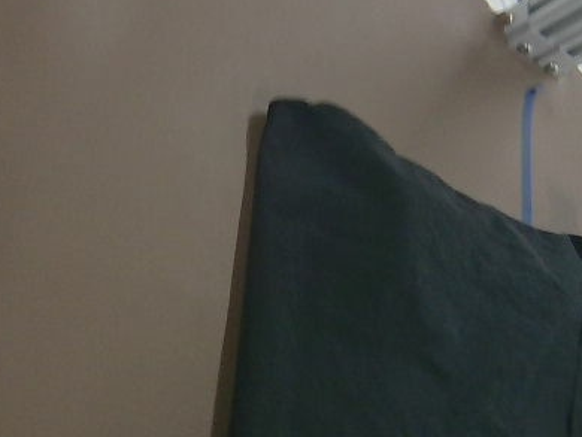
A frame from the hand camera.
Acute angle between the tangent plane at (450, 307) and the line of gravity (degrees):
88
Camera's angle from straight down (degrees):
41
